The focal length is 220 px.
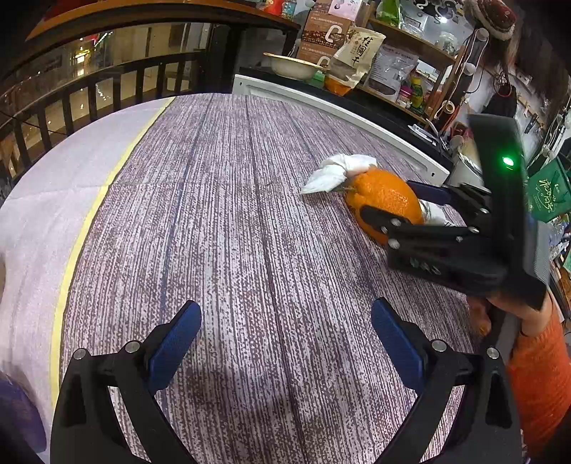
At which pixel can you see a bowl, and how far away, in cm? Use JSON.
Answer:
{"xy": [293, 66], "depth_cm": 51.6}

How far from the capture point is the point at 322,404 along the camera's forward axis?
0.10 meters

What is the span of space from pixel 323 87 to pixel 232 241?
64.3cm

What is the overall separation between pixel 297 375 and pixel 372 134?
62.0 centimetres

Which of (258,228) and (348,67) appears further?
(348,67)

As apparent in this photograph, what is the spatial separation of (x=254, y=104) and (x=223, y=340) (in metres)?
0.44

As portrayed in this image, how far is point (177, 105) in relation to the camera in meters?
0.33

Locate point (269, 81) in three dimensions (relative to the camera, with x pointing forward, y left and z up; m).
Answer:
(0.586, 0.055, 0.523)

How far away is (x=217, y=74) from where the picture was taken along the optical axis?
938 millimetres

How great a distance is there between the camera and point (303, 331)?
5.31 inches

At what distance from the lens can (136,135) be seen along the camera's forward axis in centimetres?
23.6

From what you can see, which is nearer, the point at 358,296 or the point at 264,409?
the point at 264,409

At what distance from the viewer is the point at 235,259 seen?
15.7 cm

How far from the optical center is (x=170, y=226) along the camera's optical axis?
0.16 m

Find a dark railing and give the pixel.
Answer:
(89, 89)

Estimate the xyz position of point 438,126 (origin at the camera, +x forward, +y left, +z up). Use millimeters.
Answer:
(635, -609, 457)

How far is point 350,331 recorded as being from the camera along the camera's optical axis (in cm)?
14.2

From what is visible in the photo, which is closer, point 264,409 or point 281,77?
point 264,409

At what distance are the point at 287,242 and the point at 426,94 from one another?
0.88m
